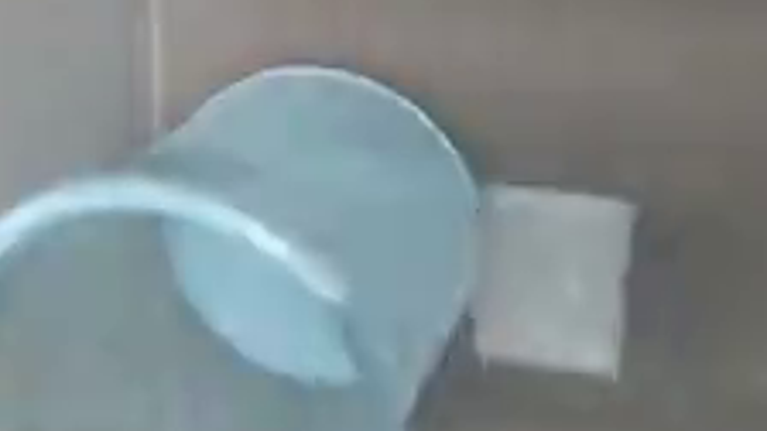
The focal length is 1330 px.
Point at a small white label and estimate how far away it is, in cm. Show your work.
Location: (549, 282)
Edge pixels: (482, 274), (625, 289)
Size in pixels = sqrt((625 - 482)^2 + (289 - 274)^2) = 144 px
Real size: about 3.5 cm
Depth = focal length * real size / size in pixels = 1330 * 3.5 / 144 = 32.3 cm
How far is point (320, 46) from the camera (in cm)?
31.6
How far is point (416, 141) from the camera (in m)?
0.305
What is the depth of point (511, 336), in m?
0.326
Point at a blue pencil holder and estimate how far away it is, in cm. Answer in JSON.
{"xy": [237, 357], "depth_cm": 33.8}
